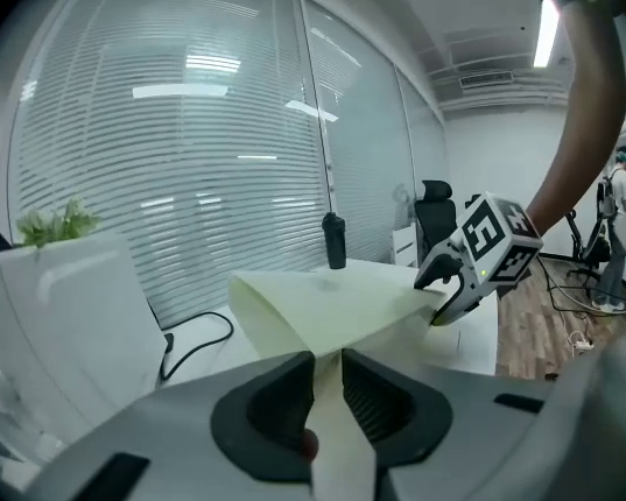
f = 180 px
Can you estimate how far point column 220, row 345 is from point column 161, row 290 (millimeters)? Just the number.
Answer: 250
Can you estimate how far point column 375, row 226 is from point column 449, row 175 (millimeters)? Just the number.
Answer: 2736
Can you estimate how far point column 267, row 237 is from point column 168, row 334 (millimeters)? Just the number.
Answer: 412
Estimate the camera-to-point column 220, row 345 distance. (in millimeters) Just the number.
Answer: 314
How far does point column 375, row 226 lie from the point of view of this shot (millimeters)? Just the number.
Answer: 988
